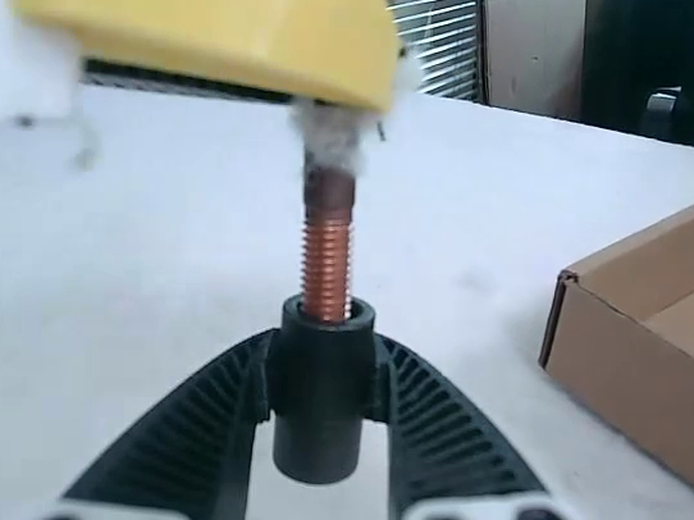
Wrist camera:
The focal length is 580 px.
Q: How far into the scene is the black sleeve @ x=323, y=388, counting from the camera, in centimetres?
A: Roughly 11.6 centimetres.
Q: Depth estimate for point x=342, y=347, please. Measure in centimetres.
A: Roughly 11.5 centimetres.
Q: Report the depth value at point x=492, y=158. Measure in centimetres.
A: Roughly 35.9 centimetres.
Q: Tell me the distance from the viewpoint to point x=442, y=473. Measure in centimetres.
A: Roughly 8.7 centimetres.
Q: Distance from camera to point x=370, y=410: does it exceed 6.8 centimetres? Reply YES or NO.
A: YES.
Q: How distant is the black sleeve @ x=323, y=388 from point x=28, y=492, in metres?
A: Roughly 0.112 metres.
